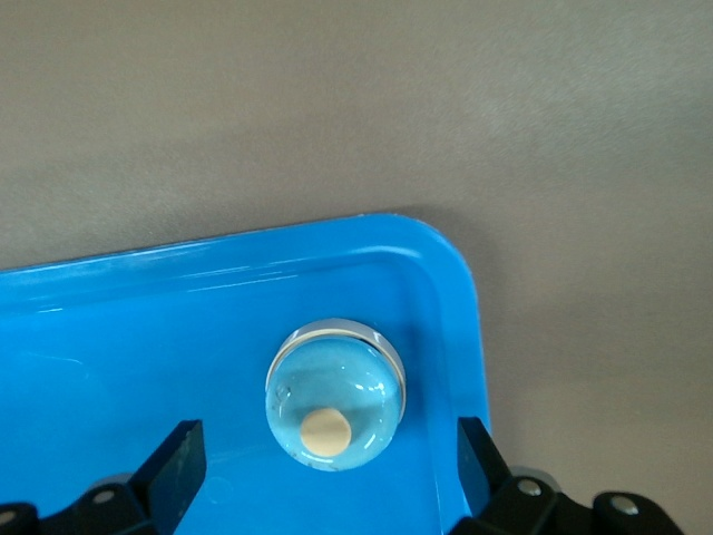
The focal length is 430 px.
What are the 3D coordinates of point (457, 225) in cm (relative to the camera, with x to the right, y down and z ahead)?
(4.3, -1.9, 18.9)

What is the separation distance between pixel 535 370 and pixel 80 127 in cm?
23.6

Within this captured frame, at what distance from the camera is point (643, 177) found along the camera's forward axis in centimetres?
18.0

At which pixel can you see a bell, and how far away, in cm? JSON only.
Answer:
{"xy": [334, 409], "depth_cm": 16.7}

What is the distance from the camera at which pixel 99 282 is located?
17.5cm

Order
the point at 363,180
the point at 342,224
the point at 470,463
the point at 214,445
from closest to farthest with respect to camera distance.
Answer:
the point at 470,463, the point at 342,224, the point at 363,180, the point at 214,445

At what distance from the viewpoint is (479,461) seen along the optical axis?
0.120 meters

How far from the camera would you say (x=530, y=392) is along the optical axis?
203 millimetres

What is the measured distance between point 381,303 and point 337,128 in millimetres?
79

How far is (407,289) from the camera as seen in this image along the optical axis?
0.192 metres

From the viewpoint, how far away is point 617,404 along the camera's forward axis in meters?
0.201

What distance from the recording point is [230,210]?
7.70 inches

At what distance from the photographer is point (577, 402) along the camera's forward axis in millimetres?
202

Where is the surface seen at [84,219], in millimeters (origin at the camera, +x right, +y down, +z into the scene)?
(-130, -24, 201)

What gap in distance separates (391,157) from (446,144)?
24mm

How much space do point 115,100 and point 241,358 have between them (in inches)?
5.10

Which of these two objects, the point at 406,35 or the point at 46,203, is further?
the point at 46,203

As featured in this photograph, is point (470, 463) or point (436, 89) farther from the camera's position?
point (436, 89)
